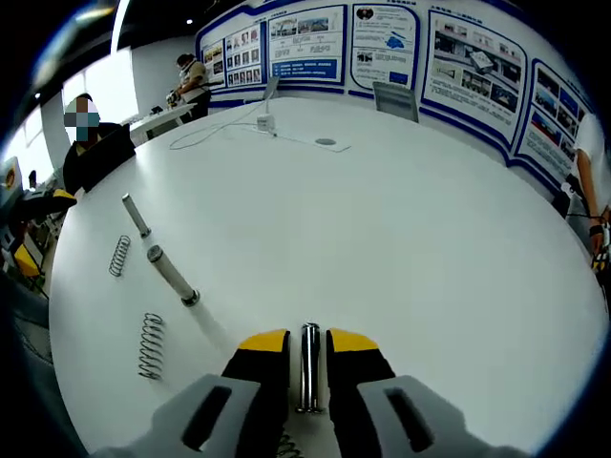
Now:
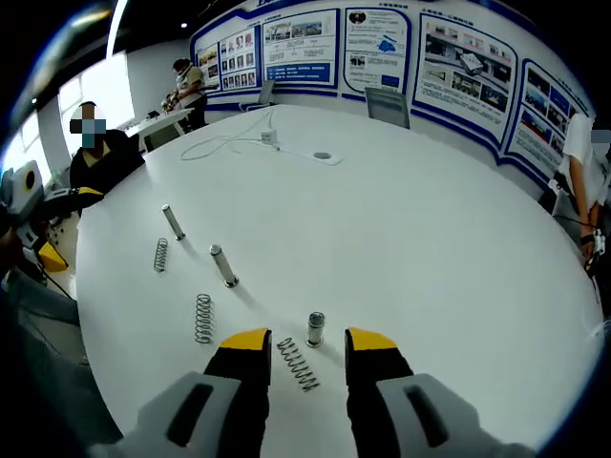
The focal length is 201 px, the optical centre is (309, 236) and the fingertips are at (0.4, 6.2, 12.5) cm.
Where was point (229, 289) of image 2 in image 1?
[186, 307]
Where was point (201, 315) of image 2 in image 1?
[148, 340]
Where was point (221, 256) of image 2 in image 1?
[167, 264]
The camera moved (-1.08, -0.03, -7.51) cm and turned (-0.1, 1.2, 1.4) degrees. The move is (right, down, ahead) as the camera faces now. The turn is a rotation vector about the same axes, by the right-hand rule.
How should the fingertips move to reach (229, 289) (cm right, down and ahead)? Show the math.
In image 1: (186, 307)
Lens distortion: too large to triangulate
Estimated depth ≈ 20.3 cm
Right of the camera ≈ -8.7 cm
Down from the camera ≈ 5.8 cm
From the fingertips = (right, down, depth) − fingertips = (-8.7, 5.8, 20.3) − (0.4, 6.2, 12.5) = (-9.1, -0.4, 7.8) cm
Between the fingers? no
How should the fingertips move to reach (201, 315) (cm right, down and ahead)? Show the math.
In image 1: (148, 340)
Lens distortion: too large to triangulate
Estimated depth ≈ 17.8 cm
Right of the camera ≈ -11.3 cm
Down from the camera ≈ 8.3 cm
From the fingertips = (right, down, depth) − fingertips = (-11.3, 8.3, 17.8) − (0.4, 6.2, 12.5) = (-11.7, 2.1, 5.3) cm
Between the fingers? no
